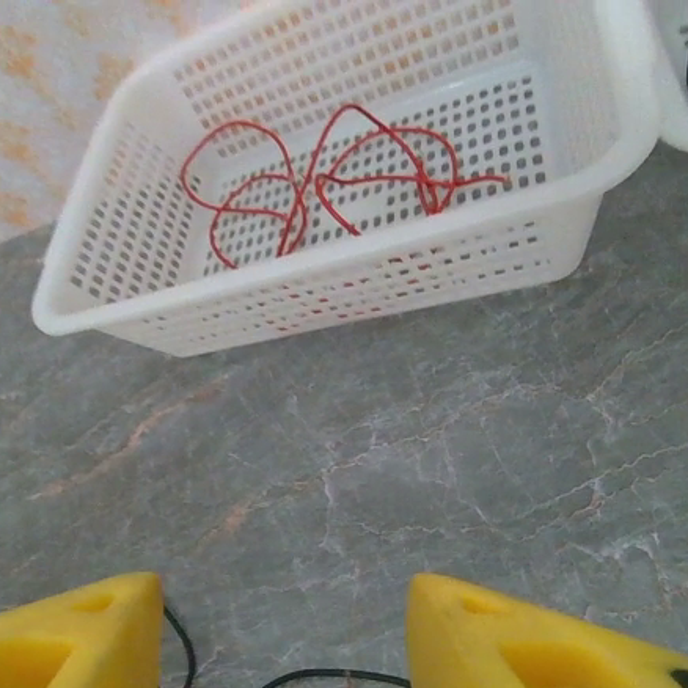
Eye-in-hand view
Q: how far are the fingertips from the white basket at (537, 87)?

Approx. 42.0 cm.

